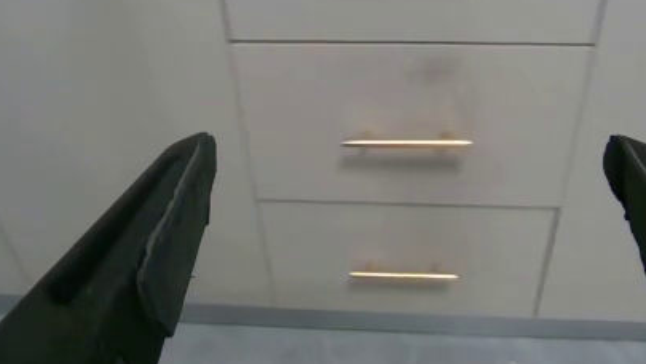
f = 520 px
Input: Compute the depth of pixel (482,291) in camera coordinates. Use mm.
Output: 746 mm
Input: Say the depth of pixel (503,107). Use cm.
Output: 57.3 cm
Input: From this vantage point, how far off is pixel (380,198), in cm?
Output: 67.5 cm
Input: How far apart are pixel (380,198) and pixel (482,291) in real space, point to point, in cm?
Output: 22.2 cm
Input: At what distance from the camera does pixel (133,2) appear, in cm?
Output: 57.8 cm
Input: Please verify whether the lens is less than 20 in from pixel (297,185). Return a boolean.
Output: false
